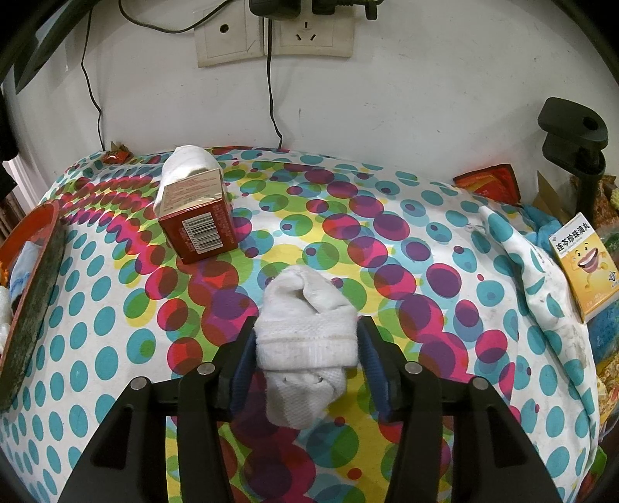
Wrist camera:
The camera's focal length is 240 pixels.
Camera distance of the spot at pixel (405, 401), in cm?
6.1 centimeters.
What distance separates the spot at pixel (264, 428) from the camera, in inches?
3.6 inches.
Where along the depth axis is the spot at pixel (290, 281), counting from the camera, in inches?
4.3 inches.
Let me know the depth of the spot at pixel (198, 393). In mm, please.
60 millimeters.
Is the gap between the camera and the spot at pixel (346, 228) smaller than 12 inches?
Yes.
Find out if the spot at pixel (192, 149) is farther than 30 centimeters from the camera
No.
